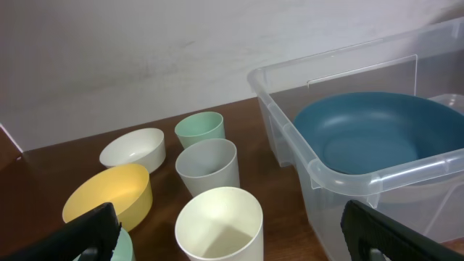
State whether the fingertips appear to the right or left of the blue plate at pixel 370,131 in the image.
[1] right
[2] left
Answer: 2
hey, is the gripper to the right of the teal cup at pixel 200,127 right now?
[1] Yes
[2] No
Answer: 1
In camera terms, the target is the container at pixel 409,62: what left/right, up/down and forward/back move should the teal cup at pixel 200,127 make to get there?
[1] left by 0.35 metres / up by 0.11 metres / back by 0.01 metres
[2] right by 0.35 metres / down by 0.11 metres / back by 0.01 metres
[3] left by 0.35 metres / down by 0.11 metres / back by 0.01 metres
[4] right by 0.35 metres / up by 0.11 metres / back by 0.01 metres
Answer: 4
Considering only the image's vertical axis, to reach the container at pixel 409,62, which way does the blue plate at pixel 370,131 need to move?
[1] up
[2] down
Answer: 1
